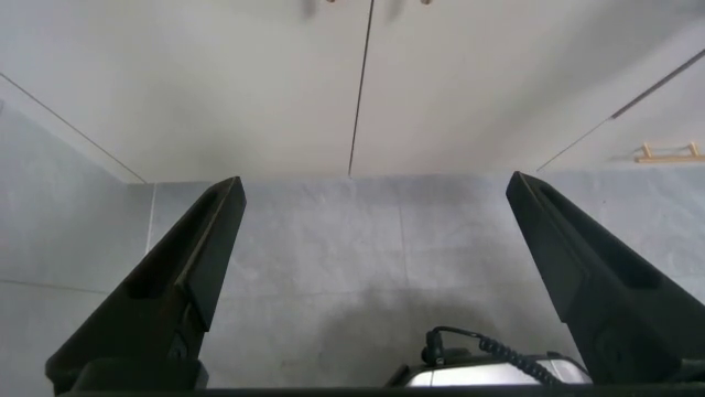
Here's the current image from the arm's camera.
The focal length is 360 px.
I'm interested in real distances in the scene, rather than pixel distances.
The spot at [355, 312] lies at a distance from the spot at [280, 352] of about 167 mm.
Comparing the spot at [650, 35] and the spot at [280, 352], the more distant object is the spot at [280, 352].
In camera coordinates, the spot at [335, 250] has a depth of 781 mm.
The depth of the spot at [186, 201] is 788 mm.
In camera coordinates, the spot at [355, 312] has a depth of 742 mm.
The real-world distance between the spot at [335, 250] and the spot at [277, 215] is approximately 150 mm.
